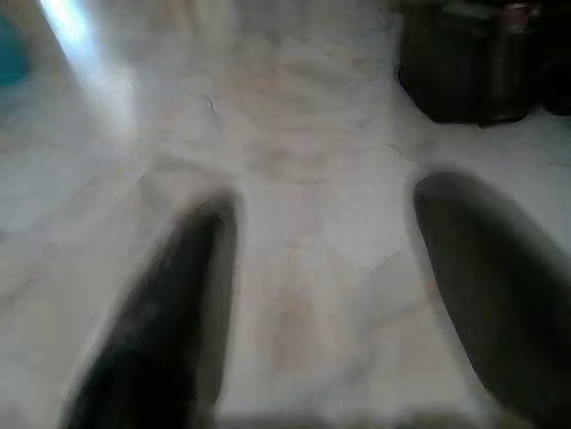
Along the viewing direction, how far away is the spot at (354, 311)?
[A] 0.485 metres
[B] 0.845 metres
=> B
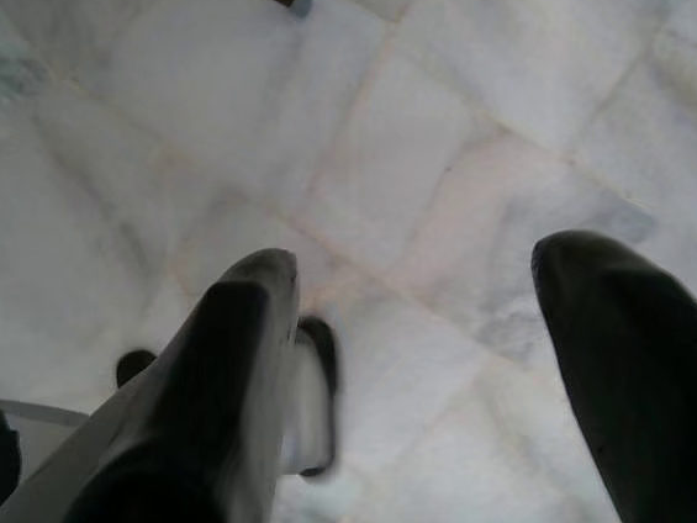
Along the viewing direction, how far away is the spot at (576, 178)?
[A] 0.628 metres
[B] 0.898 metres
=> A
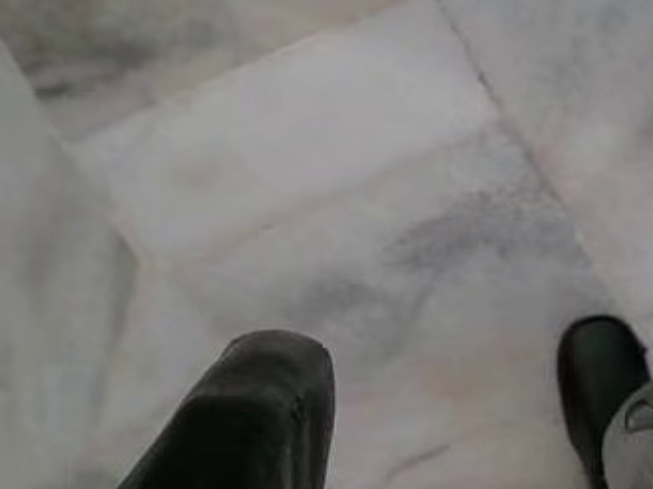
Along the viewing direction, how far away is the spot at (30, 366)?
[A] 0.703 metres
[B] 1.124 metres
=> A
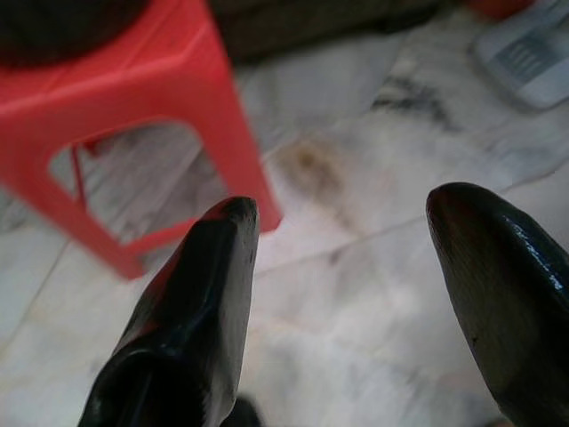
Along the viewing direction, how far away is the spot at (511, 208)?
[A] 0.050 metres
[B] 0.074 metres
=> B
